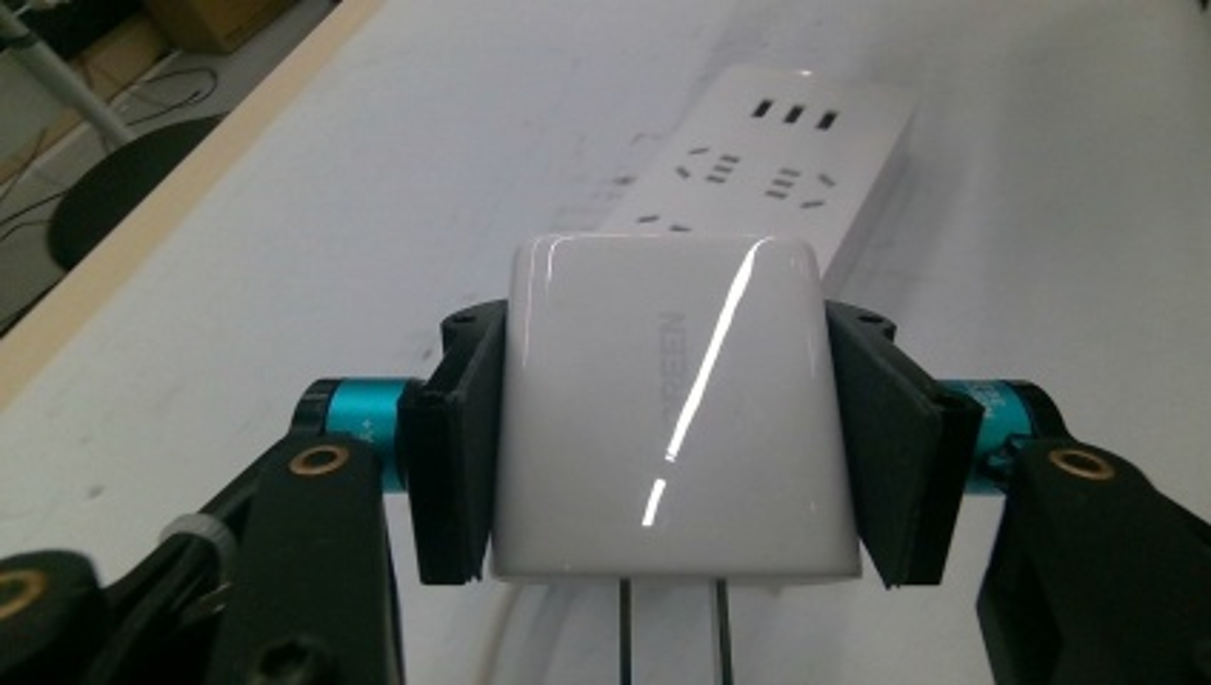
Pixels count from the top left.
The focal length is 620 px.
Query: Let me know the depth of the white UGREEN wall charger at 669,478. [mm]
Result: 88 mm
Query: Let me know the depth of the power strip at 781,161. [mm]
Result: 243 mm
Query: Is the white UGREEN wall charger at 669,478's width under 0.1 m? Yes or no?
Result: yes
